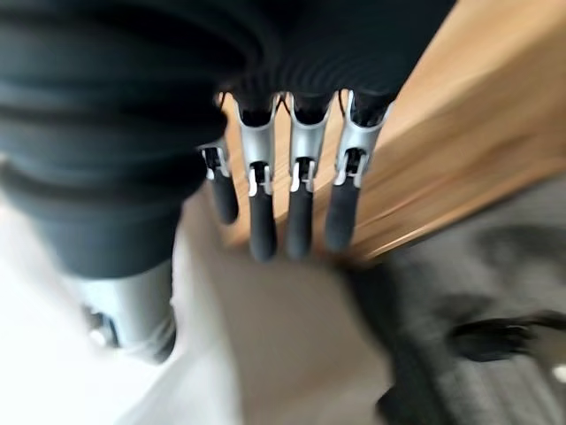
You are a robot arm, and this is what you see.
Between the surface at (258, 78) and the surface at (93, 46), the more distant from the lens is the surface at (258, 78).
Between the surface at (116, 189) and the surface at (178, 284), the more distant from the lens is the surface at (178, 284).
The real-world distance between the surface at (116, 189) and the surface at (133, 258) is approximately 2.5 cm.
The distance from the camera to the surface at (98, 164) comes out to 5.8 cm.
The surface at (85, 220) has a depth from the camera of 6.6 cm.
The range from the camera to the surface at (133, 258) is 8.1 cm.
